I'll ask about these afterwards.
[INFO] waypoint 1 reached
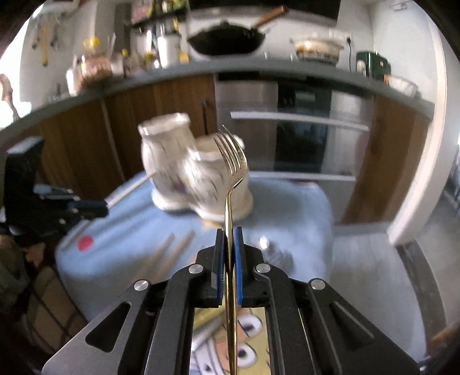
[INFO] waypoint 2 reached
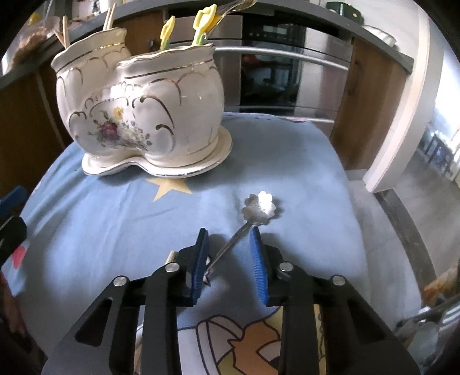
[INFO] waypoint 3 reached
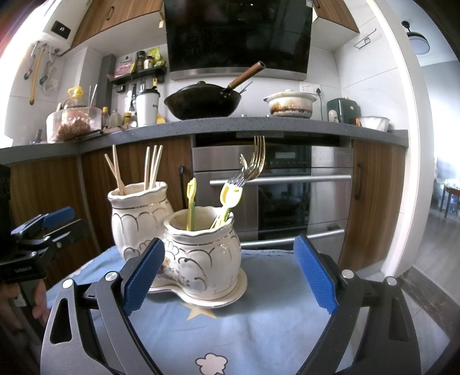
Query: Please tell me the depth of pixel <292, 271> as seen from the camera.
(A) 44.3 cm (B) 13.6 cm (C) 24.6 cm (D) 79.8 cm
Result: (C) 24.6 cm
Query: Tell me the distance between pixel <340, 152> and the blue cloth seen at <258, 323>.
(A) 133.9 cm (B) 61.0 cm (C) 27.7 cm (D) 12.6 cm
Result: (B) 61.0 cm
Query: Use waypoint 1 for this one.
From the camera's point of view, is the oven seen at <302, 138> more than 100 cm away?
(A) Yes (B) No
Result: (B) No
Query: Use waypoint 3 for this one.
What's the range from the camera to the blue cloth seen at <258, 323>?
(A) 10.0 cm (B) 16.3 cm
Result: (B) 16.3 cm
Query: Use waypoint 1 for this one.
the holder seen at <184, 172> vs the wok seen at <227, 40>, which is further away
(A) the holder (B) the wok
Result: (B) the wok
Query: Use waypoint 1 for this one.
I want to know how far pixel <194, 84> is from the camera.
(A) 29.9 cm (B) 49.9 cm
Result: (B) 49.9 cm
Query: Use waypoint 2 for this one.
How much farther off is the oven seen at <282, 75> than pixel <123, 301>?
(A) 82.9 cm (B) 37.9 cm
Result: (B) 37.9 cm
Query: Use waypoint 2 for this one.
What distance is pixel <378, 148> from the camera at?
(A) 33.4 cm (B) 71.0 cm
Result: (B) 71.0 cm
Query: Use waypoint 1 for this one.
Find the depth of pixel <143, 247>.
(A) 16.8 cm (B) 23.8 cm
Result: (B) 23.8 cm
